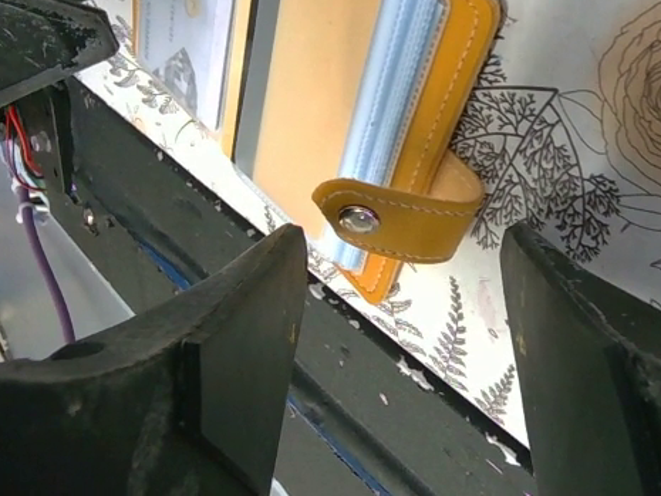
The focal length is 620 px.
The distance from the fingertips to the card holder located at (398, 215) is 1.0 centimetres.
